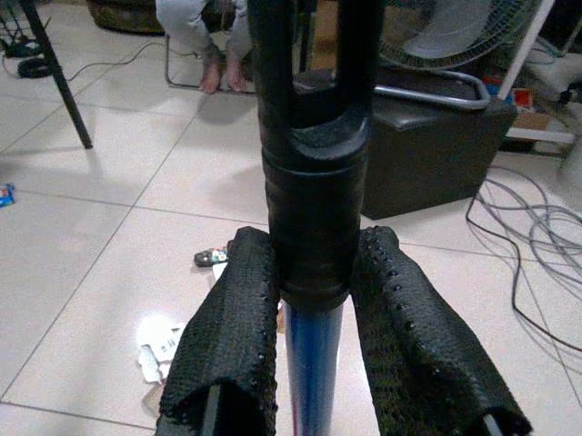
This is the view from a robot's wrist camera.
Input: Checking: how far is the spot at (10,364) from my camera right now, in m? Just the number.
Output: 0.711
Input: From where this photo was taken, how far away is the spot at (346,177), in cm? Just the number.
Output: 7.4
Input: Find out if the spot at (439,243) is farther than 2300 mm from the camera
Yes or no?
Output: no
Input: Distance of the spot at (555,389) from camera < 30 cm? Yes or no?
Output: no
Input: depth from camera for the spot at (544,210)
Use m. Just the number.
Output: 1.126
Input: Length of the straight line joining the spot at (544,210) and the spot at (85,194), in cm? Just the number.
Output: 138.0
